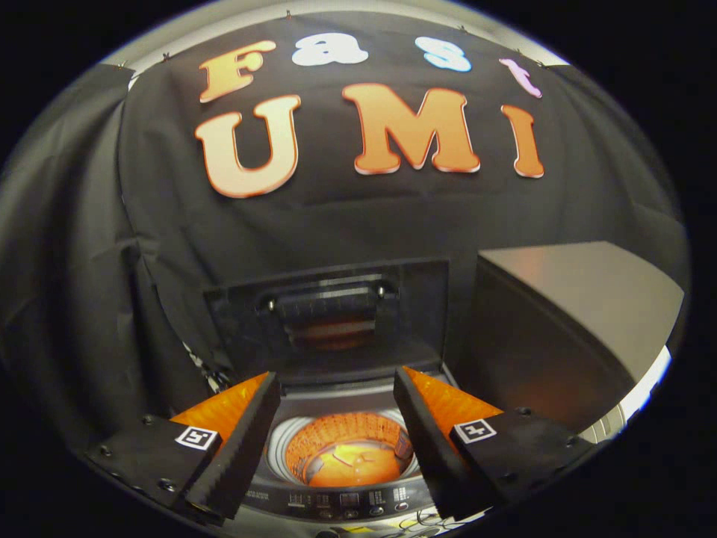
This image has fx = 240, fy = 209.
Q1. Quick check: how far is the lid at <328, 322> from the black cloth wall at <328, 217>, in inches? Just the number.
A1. 15.4

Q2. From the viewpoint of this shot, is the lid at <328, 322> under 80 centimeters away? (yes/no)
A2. yes

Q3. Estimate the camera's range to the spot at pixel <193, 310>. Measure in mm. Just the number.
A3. 711

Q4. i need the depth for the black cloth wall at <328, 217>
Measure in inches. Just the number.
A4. 24.9

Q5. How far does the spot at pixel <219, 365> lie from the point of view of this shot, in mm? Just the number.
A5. 784

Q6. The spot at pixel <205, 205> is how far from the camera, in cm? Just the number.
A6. 61.6

